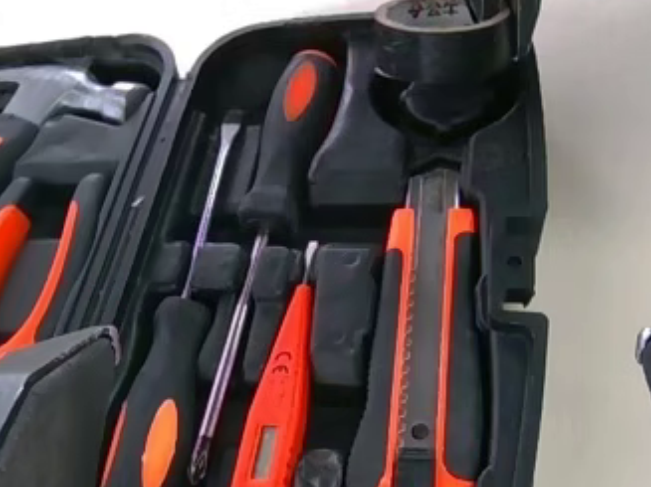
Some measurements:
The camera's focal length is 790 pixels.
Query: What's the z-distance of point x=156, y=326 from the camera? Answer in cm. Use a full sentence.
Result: Seen from the camera, point x=156, y=326 lies at a depth of 26.2 centimeters.
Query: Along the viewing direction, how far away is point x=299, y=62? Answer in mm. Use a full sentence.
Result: Measured from the camera, point x=299, y=62 is 326 millimeters away.
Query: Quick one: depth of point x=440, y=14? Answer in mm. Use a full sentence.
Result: The range from the camera to point x=440, y=14 is 285 millimeters.
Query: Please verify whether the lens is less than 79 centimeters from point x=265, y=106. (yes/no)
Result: yes
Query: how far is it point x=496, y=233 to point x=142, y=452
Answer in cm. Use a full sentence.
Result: distance from point x=496, y=233 to point x=142, y=452 is roughly 13.0 centimeters
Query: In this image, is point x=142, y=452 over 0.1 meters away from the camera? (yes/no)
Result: yes
